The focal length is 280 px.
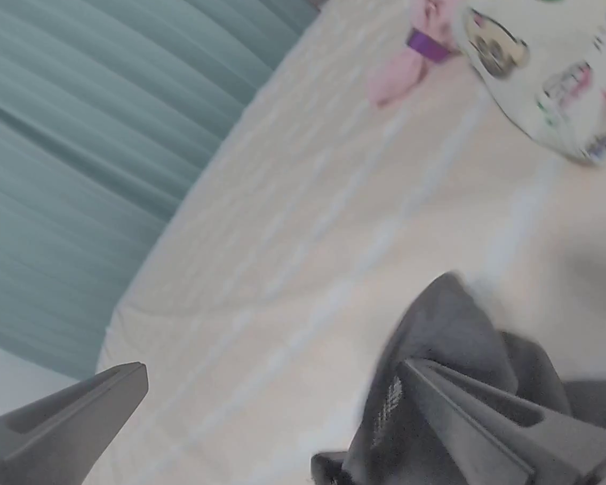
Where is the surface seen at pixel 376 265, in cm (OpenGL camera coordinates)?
(5.4, -1.7, -20.1)

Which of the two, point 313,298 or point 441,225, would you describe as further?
point 313,298

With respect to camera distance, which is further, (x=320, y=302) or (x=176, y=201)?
(x=176, y=201)

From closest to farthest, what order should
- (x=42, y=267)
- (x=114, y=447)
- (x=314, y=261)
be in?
(x=314, y=261)
(x=114, y=447)
(x=42, y=267)

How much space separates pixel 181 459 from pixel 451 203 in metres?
0.363

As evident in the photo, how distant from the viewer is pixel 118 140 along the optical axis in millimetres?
1040

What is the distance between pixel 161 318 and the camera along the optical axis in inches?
20.29

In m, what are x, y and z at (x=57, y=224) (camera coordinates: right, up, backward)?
(-1.266, 0.078, -1.096)

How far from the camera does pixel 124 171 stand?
3.667ft

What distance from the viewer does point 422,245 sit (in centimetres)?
18.0

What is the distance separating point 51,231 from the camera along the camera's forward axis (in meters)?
1.098

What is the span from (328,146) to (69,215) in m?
1.440

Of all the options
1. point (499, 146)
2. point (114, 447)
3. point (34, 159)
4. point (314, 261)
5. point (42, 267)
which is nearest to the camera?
point (499, 146)

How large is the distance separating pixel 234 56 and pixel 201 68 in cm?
15.8

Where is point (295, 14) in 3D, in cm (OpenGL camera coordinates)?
(-0.3, 106.1, -106.1)

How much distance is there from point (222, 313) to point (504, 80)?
0.358 m

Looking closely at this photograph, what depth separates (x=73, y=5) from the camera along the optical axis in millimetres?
663

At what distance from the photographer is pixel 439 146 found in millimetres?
201

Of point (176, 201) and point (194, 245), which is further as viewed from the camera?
point (176, 201)

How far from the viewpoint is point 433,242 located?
0.174 metres

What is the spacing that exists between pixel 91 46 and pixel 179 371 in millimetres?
1311

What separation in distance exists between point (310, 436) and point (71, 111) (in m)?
1.440

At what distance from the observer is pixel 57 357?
1.478 meters
